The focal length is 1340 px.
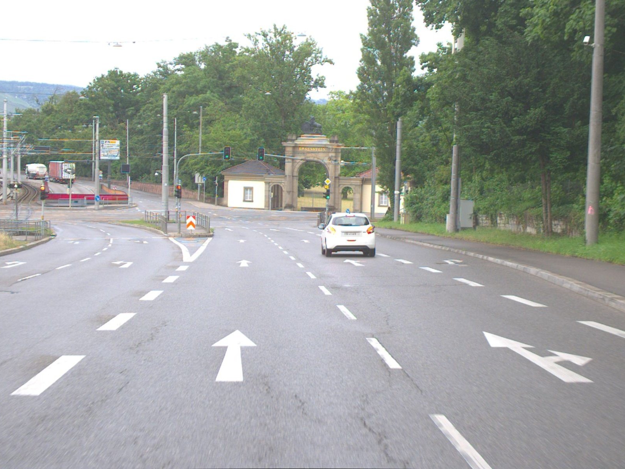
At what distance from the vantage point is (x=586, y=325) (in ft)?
62.9

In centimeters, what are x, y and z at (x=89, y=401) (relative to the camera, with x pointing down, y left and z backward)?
(136, 183, -1096)

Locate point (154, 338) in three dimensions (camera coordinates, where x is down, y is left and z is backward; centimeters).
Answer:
(127, 195, -1653)

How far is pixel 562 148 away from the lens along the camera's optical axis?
5026cm

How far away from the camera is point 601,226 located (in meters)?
40.2

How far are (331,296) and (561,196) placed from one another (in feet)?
89.1

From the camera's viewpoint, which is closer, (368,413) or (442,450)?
(442,450)

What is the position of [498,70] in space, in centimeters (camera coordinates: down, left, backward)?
(-613, -703, -5060)

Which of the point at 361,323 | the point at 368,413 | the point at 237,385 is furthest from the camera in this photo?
the point at 361,323

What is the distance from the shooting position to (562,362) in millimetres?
14259

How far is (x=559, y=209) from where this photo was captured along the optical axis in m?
51.3

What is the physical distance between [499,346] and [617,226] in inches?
1198

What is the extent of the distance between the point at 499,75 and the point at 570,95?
8.97 feet

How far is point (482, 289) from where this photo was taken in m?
28.1

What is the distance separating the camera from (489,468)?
8342 mm

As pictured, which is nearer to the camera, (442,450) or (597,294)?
(442,450)

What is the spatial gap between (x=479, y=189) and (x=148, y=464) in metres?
71.1

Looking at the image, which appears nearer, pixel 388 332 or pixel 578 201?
pixel 388 332

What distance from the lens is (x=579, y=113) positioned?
4956 cm

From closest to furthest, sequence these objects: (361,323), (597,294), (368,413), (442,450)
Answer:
1. (442,450)
2. (368,413)
3. (361,323)
4. (597,294)

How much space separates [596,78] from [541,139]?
119 inches

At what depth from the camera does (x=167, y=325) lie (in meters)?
18.4

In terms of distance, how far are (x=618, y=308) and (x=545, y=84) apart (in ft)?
96.4
